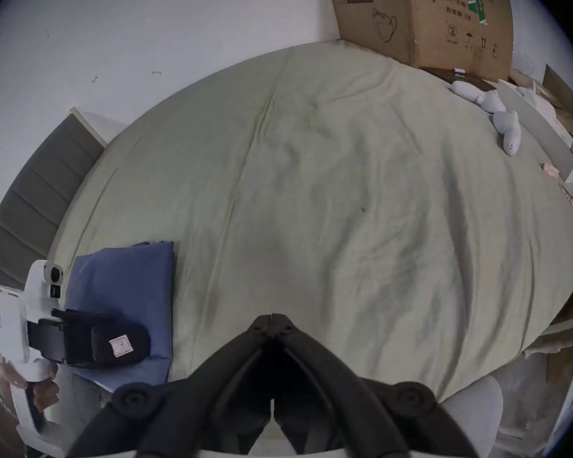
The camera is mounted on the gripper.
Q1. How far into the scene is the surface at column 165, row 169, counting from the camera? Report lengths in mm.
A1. The depth is 322 millimetres.

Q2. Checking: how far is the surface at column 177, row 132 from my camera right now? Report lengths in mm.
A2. Around 406 millimetres.

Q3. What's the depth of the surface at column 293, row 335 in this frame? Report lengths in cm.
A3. Its depth is about 8.3 centimetres.

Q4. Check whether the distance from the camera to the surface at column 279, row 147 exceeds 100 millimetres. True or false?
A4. true

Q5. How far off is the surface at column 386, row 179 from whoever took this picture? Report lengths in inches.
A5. About 7.5 inches.

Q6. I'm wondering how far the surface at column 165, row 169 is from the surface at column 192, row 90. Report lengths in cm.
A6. Straight line: 59.4 centimetres.

